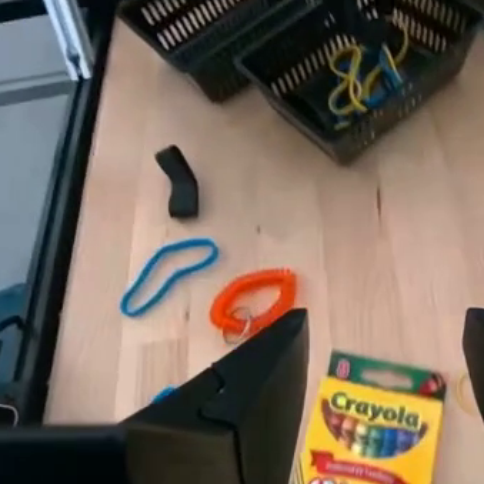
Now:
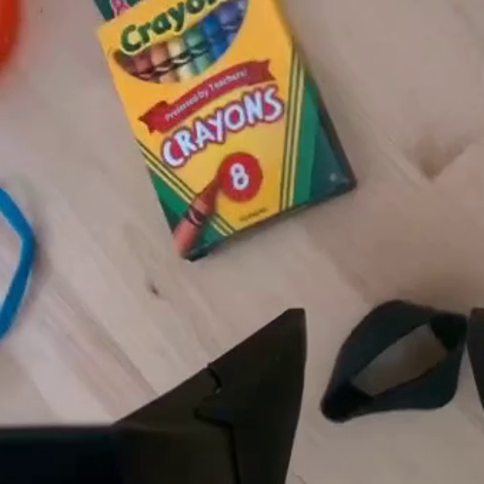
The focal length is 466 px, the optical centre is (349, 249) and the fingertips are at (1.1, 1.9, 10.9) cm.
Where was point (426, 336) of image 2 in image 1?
out of view
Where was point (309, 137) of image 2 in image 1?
out of view
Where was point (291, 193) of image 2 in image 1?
out of view
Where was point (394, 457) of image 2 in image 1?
out of view
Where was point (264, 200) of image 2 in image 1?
out of view
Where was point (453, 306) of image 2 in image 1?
out of view
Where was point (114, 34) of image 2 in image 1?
[331, 389]
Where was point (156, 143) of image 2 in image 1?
[310, 475]
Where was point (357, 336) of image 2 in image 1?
out of view
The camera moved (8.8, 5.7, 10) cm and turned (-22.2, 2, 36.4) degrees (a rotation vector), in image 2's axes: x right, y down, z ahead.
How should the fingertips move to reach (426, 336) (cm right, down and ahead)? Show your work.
In image 1: out of view, so can't triangulate
Depth ≈ 16.4 cm
Right of the camera = (x - centre x) * depth / focal length = (426 - 349) * 16.4 / 466 = 2.7 cm
Down from the camera = (y - centre y) * depth / focal length = (336 - 249) * 16.4 / 466 = 3.1 cm
Offset = (right, down, depth) - fingertips = (2.7, 3.1, 16.4) - (1.1, 1.9, 10.9) = (1.6, 1.2, 5.5) cm
Between the fingers? no
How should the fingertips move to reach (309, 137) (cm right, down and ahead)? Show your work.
In image 1: out of view, so can't triangulate
Depth ≈ 16.3 cm
Right of the camera = (x - centre x) * depth / focal length = (309 - 349) * 16.3 / 466 = -1.4 cm
Down from the camera = (y - centre y) * depth / focal length = (137 - 249) * 16.3 / 466 = -3.9 cm
Offset = (right, down, depth) - fingertips = (-1.4, -3.9, 16.3) - (1.1, 1.9, 10.9) = (-2.5, -5.8, 5.4) cm
Between the fingers? no
